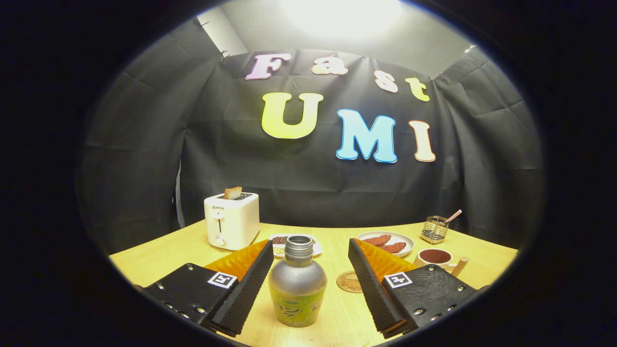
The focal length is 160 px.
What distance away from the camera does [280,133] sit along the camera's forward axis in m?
0.702

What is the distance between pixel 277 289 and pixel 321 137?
0.696 metres

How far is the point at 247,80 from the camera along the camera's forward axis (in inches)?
27.35

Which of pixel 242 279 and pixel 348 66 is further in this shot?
pixel 348 66

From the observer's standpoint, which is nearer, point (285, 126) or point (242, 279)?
point (242, 279)

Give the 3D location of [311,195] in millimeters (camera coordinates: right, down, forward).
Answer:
(-9, 84, 707)

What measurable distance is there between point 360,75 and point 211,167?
3.451 feet

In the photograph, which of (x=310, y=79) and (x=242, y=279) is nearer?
(x=242, y=279)

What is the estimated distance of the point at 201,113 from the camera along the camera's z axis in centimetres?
67.1

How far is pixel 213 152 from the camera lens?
2.246ft

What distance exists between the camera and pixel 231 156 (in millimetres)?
692

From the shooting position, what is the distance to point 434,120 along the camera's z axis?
0.769m

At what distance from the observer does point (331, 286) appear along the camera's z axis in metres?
0.259

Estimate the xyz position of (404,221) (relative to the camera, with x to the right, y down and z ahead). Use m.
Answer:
(0.494, 0.263, 0.736)

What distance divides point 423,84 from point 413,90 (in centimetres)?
22.0

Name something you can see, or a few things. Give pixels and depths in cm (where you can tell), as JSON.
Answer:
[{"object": "round cork coaster", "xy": [350, 282], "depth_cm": 26.5}, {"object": "wooden table", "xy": [164, 255]}, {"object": "small bottle", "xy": [297, 284], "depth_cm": 11.5}, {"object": "small dish", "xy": [279, 241], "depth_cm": 45.7}, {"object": "white cup", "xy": [435, 257], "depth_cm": 19.8}, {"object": "white toaster", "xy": [231, 219], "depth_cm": 35.2}]

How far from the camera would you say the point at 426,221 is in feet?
1.644

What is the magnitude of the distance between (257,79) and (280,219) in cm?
90.1
